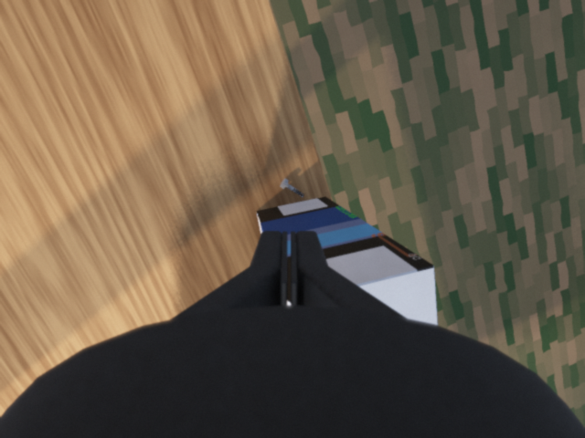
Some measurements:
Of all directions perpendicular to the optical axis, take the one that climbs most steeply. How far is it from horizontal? 17°
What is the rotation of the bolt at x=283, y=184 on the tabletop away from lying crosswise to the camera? 34°
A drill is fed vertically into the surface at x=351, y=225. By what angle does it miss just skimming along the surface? 0°
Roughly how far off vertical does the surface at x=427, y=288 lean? 90°
